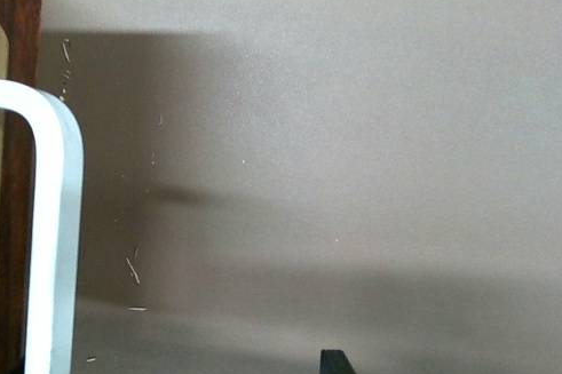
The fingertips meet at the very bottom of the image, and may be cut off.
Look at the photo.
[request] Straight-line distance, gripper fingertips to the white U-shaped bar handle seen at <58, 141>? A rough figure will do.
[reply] 10 cm
